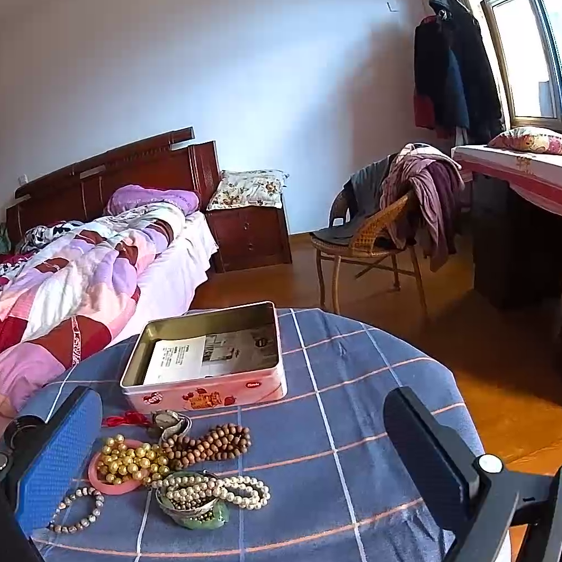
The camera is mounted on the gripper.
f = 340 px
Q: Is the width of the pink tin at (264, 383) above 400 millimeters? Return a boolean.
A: false
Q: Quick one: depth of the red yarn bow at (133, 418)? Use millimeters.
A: 384 millimeters
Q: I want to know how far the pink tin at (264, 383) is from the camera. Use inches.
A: 15 inches
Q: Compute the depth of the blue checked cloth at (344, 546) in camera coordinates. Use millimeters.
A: 199 millimeters
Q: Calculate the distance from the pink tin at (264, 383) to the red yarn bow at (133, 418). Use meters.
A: 0.17 meters
